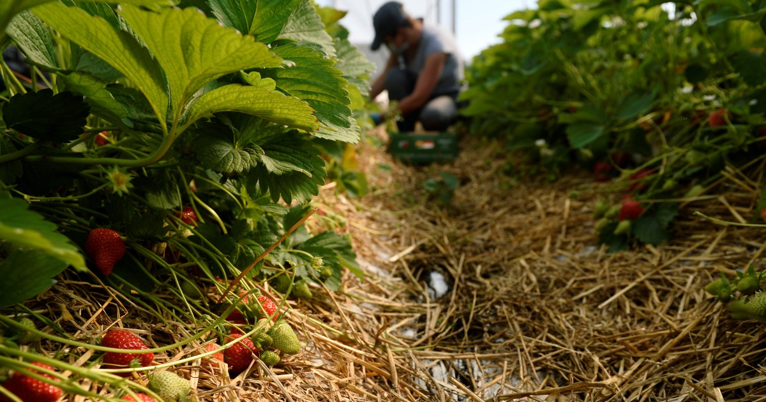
Along whichever side is longest, how long is the green plastic crate at column 424, row 147? I need it in m. Tell me briefly. My estimate is 0.38 metres.
For my lab report, what is the width of the dark trousers? I need it in m. Tell me briefly. That'd be about 0.34 metres.
Where along the depth axis is the green plastic crate at column 424, row 147, counting from the camera? I need it in m. Tell me briefly. The depth is 3.15 metres.
How far off is the green plastic crate at column 424, row 147 from the dark trousers at column 429, row 111? I need it in m. Tell me briefly. I'd say 0.62 metres.
